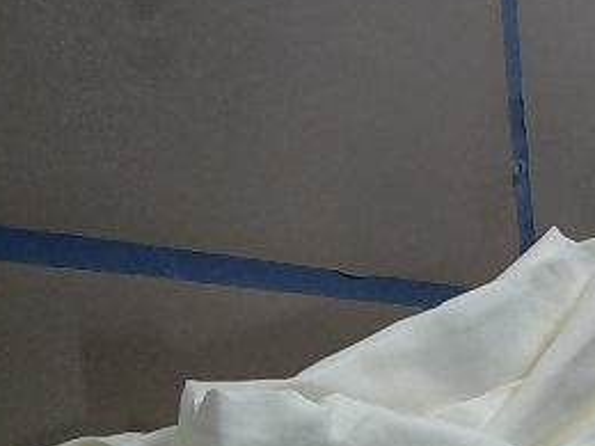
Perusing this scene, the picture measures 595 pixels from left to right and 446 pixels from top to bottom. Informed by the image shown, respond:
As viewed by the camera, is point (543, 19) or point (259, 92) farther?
point (543, 19)

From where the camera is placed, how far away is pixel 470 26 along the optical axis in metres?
0.449

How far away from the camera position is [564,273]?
0.401 meters

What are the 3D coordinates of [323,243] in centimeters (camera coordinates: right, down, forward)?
(0.9, 0.7, 37.7)

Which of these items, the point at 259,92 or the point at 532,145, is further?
the point at 532,145

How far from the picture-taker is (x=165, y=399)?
328mm

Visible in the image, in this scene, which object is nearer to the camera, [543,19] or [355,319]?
[355,319]

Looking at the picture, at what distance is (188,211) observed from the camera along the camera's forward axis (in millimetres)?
347

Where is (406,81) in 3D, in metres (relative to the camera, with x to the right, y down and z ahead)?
(0.043, -0.056, 0.419)

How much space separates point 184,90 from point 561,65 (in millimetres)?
205

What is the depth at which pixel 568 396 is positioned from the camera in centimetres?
37.1

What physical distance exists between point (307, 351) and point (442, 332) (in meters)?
0.048

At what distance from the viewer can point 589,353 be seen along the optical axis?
0.377 m

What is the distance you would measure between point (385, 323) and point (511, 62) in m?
0.144

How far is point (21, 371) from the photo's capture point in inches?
12.04

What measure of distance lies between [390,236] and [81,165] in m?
0.121

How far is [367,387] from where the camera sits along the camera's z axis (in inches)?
13.88

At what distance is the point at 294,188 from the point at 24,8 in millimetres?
104

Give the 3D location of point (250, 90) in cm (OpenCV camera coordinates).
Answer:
(-1.6, -4.6, 37.2)

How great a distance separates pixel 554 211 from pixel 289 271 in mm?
150

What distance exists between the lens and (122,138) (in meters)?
0.339
